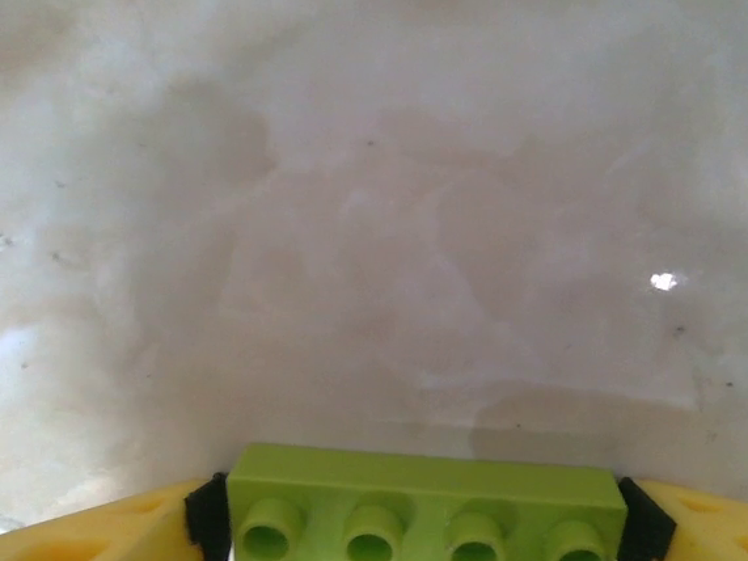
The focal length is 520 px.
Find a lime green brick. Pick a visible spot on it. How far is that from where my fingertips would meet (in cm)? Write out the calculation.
Where the fingertips would meet: at (422, 504), depth: about 9.3 cm
Lime green brick: at (345, 534), depth: about 8.1 cm
Forward = object depth - fingertip depth = 8.1 - 9.3 = -1.2 cm
Right of the fingertips: about -1.2 cm
Down from the fingertips: about 0.0 cm
Distance = sqrt(forward^2 + right^2 + down^2) = sqrt((-1.2)^2 + (-1.2)^2 + 0.0^2) = 1.7 cm
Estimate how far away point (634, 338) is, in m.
0.079
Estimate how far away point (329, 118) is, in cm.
7.1
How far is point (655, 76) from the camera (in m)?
0.067
